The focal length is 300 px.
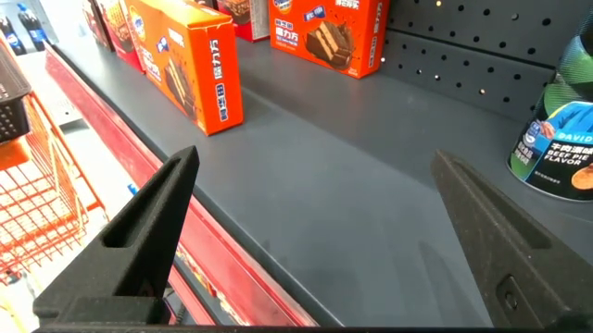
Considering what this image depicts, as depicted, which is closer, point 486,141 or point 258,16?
point 486,141

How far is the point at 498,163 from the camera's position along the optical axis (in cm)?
29.4

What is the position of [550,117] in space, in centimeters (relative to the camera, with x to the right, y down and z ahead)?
(19.8, -3.9, 23.7)

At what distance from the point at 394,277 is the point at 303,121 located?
194mm

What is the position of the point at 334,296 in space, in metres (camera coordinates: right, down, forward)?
(0.025, 0.082, 0.193)

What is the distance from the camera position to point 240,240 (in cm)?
23.1

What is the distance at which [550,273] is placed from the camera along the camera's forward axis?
0.069 m

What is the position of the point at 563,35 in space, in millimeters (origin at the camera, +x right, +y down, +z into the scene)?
(261, -128, 298)

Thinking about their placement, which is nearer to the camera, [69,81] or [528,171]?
[528,171]

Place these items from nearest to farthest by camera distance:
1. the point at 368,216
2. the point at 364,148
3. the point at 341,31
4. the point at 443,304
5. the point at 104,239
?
the point at 104,239 < the point at 443,304 < the point at 368,216 < the point at 364,148 < the point at 341,31

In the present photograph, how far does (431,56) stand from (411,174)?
194 millimetres

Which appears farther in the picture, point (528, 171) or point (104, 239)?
point (528, 171)

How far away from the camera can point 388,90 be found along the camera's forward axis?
403 mm

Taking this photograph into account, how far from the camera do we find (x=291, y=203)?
25.2 centimetres

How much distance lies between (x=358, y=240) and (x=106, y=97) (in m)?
0.349

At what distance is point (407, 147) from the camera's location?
31.1 centimetres

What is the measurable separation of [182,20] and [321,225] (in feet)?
0.670

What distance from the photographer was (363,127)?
0.338 m

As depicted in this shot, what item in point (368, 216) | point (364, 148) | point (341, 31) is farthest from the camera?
point (341, 31)

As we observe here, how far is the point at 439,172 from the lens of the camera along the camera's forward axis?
11.7cm

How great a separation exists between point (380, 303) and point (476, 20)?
325 millimetres

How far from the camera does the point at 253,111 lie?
0.356m

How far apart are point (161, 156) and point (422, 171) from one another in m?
0.251
